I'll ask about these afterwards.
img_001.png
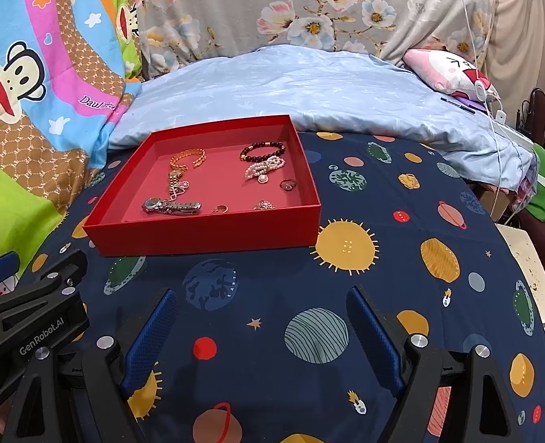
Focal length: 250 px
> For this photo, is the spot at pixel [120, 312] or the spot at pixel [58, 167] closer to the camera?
the spot at pixel [120, 312]
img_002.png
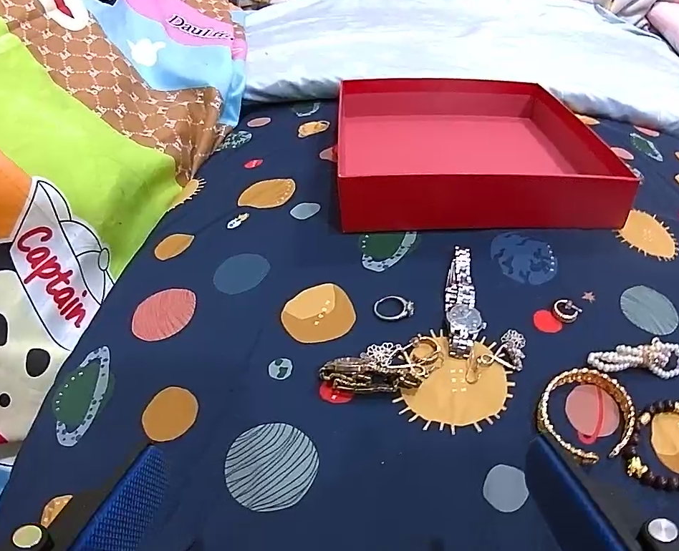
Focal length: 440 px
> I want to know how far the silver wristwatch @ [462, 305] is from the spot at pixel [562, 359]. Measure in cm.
7.1 centimetres
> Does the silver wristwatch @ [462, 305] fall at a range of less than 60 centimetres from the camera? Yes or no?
yes
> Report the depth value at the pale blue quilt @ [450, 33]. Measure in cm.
70.8 centimetres
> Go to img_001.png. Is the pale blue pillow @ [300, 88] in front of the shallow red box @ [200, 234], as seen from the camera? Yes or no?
no
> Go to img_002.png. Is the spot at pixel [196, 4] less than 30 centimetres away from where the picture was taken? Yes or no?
no
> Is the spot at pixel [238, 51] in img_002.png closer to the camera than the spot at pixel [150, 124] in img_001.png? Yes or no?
no
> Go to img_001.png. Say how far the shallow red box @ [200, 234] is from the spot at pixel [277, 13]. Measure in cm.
112.1 centimetres
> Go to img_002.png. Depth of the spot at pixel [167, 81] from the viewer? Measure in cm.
48.3 centimetres
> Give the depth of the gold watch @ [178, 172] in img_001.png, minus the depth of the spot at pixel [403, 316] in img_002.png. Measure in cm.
7.5 centimetres
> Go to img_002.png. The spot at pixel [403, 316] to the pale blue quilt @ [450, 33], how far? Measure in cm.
66.7 centimetres
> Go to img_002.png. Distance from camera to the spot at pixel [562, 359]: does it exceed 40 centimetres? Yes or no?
no
